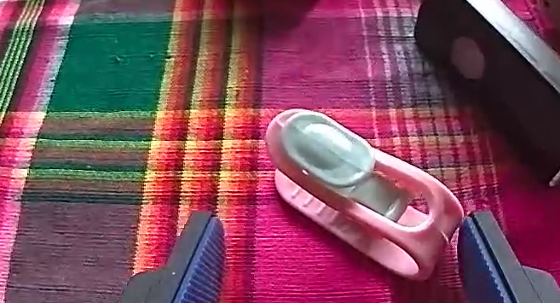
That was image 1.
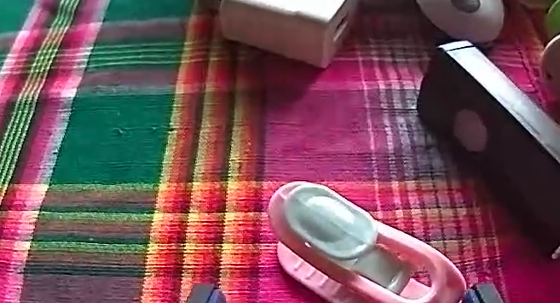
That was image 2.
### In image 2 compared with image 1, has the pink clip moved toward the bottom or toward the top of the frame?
toward the bottom

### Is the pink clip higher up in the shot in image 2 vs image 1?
no

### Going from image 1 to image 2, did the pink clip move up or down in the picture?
down

